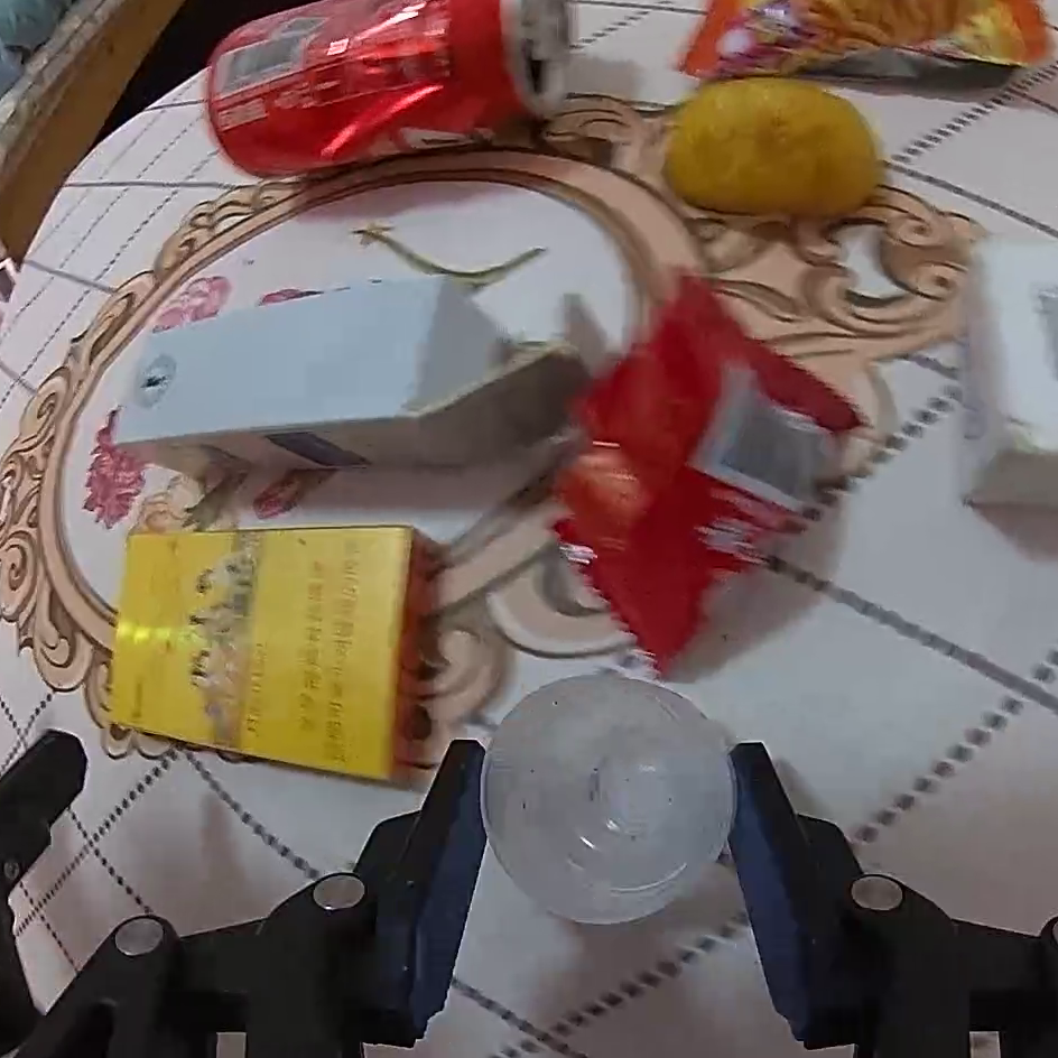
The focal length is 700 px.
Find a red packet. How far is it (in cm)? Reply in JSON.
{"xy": [707, 457], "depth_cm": 10.9}
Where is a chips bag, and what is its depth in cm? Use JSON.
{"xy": [800, 12], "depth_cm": 14.3}
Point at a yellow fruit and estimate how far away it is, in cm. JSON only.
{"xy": [763, 144], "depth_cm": 13.6}
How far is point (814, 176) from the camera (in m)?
0.139
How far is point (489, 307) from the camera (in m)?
0.169
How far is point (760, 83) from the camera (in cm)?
13.4
